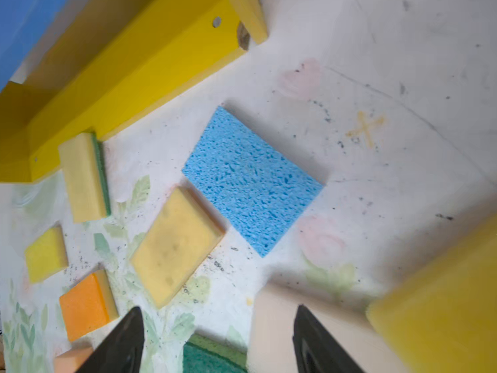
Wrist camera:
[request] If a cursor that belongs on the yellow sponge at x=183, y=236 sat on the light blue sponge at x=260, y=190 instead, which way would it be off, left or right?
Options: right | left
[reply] right
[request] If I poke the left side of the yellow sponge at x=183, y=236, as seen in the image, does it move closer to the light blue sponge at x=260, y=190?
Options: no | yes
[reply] yes
